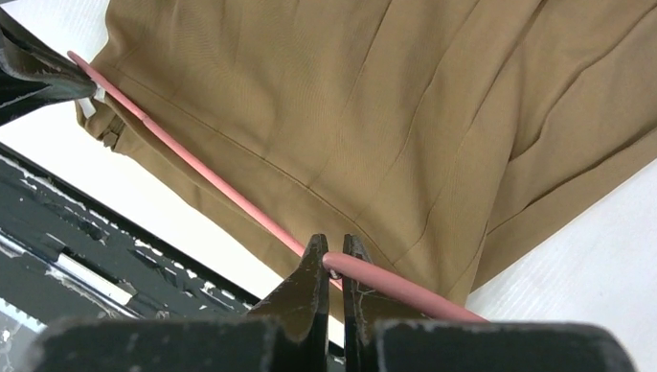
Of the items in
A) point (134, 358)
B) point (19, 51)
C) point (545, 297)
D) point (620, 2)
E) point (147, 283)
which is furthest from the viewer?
point (147, 283)

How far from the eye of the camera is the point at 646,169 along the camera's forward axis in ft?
0.895

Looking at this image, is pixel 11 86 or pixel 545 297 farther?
pixel 545 297

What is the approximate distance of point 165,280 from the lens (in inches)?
13.38

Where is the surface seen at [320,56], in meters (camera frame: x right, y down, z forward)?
(-0.005, -0.084, 0.272)

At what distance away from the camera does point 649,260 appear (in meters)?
0.282

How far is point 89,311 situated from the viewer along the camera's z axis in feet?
1.150

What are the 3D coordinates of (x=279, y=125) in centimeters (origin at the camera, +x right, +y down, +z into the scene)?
(-3.4, -4.2, 29.0)

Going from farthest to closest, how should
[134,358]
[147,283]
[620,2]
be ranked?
1. [147,283]
2. [620,2]
3. [134,358]

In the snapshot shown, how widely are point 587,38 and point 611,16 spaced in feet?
0.062

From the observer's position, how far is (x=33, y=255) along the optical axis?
1.151 ft

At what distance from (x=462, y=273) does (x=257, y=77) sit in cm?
19.5

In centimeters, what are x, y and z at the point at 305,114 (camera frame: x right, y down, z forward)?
(-1.6, -4.8, 28.4)

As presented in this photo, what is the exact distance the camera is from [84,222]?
343mm

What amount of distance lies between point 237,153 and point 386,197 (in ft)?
0.365

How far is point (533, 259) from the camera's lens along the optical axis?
11.56 inches

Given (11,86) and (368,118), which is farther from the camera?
(368,118)

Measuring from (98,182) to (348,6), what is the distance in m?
0.238

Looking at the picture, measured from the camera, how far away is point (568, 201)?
10.92 inches

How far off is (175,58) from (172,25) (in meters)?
0.021

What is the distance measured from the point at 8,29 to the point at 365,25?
0.603 ft

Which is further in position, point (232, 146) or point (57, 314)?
point (57, 314)

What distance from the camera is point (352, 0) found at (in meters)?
0.262
